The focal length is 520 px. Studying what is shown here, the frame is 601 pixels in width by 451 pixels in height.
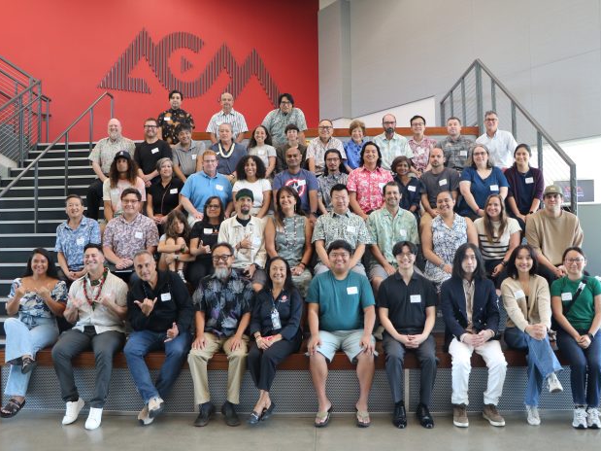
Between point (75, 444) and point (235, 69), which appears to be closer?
point (75, 444)

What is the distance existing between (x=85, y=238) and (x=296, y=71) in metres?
8.12

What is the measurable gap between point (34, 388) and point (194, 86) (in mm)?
7833

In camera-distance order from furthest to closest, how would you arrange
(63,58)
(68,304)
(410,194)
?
(63,58) > (410,194) > (68,304)

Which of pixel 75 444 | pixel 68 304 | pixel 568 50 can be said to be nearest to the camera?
pixel 75 444

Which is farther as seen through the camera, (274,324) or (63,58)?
(63,58)

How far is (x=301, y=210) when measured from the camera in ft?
16.9

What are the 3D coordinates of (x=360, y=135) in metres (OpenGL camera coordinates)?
(0.71, 1.06, -6.11)

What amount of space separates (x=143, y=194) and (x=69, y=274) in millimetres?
1179

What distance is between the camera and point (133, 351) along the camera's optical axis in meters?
3.72

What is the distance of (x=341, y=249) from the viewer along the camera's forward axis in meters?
3.87

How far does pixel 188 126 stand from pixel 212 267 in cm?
230

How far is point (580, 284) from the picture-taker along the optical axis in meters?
3.80

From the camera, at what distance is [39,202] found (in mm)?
6452

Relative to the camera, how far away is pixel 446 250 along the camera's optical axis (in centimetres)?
441

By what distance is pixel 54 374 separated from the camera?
3909 mm

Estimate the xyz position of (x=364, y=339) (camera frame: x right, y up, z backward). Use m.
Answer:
(0.46, -0.82, -3.70)

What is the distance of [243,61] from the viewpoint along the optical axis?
11.1m

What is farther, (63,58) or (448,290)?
(63,58)

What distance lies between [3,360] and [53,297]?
0.56 m

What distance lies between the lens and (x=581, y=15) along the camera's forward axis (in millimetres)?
7613

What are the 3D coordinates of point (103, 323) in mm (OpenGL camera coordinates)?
(-1501, -743, -3956)

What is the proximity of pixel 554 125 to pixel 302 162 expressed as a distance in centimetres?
443
